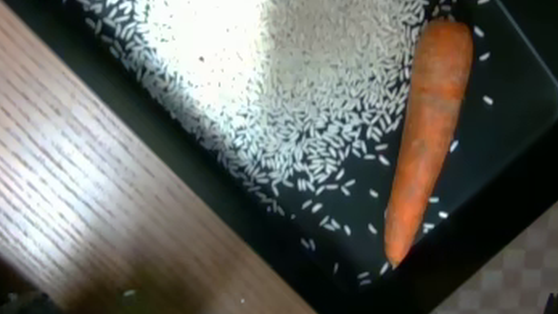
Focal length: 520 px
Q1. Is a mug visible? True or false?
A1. false

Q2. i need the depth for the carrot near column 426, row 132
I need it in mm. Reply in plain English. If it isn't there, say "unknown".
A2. Estimated at 256 mm.

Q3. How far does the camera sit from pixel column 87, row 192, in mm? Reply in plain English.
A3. Estimated at 273 mm.

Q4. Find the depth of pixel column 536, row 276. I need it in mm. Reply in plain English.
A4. Around 307 mm.

